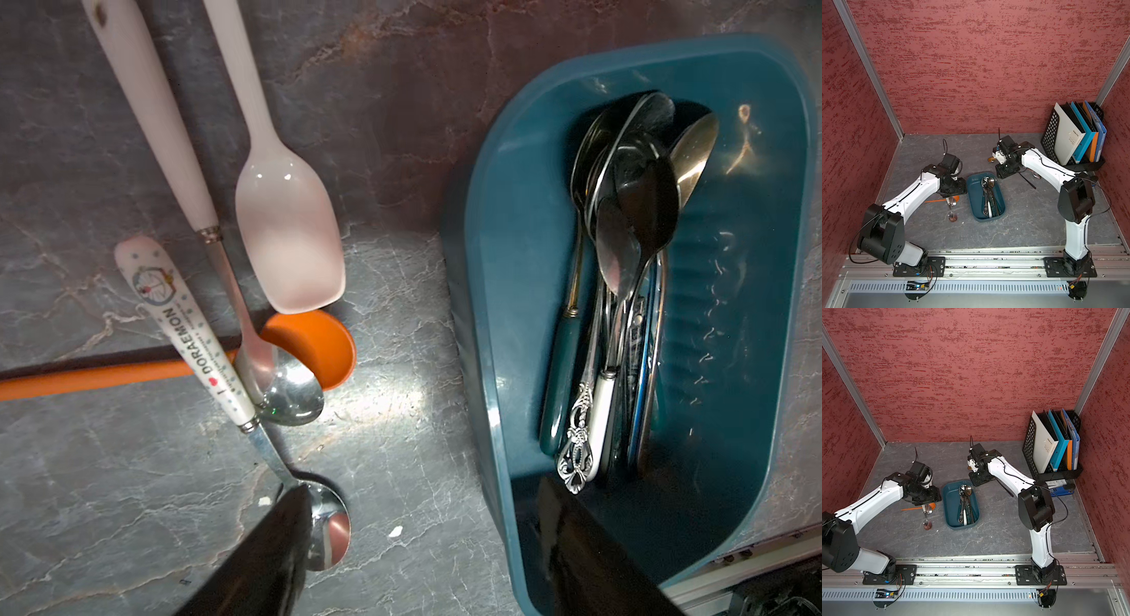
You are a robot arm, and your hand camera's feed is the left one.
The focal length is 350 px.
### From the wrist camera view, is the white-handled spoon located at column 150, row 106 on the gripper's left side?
yes

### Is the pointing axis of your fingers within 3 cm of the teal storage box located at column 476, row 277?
no

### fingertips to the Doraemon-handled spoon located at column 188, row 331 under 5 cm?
no

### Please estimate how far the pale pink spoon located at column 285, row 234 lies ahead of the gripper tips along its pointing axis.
7.9 cm

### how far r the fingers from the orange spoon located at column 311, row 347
9.0 cm

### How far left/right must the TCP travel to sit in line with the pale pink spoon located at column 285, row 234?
left: 5.9 cm

